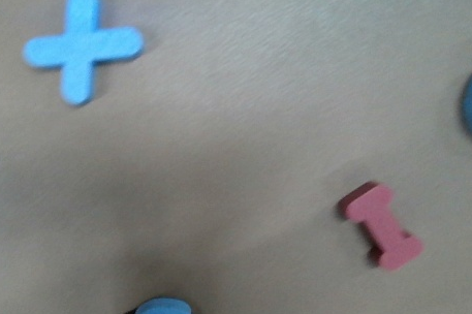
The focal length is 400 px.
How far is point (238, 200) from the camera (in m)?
0.145
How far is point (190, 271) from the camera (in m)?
0.151
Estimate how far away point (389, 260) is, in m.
0.143
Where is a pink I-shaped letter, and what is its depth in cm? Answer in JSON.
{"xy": [365, 207], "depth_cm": 13.9}
